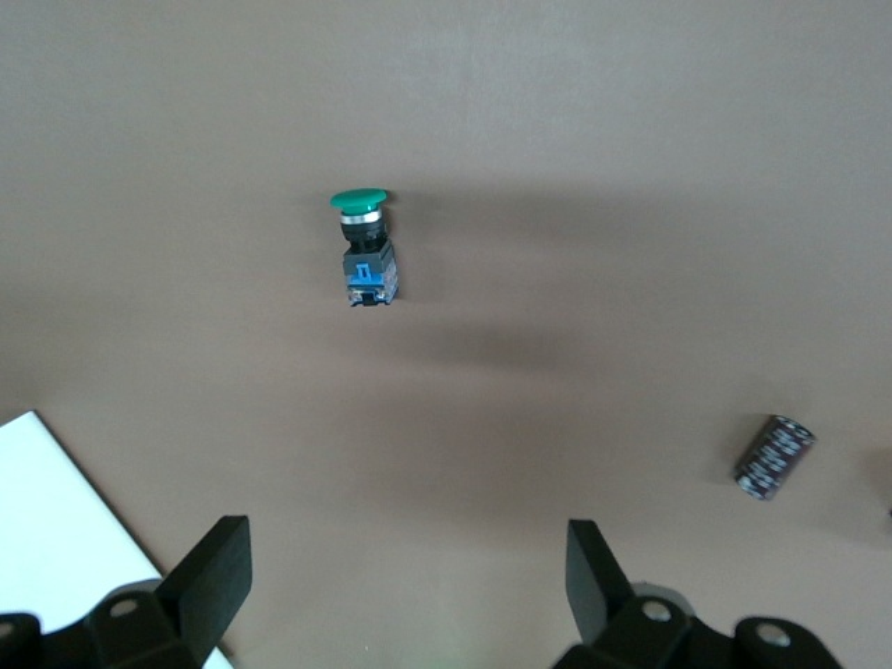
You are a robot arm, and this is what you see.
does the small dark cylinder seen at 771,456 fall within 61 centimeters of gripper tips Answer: yes
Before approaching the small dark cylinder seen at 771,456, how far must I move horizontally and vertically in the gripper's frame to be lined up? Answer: 25.7 centimeters right, then 5.9 centimeters down
